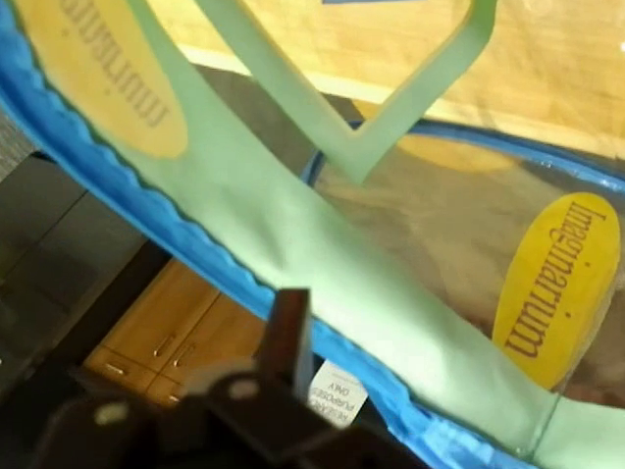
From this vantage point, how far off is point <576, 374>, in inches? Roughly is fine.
around 12 in
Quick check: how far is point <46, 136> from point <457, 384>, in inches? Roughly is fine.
around 6 in
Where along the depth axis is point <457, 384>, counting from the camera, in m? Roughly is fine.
around 0.26 m
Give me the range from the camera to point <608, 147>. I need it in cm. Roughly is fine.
around 44 cm
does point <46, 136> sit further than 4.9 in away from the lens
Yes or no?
yes
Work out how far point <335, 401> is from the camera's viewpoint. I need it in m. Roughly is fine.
around 2.25 m
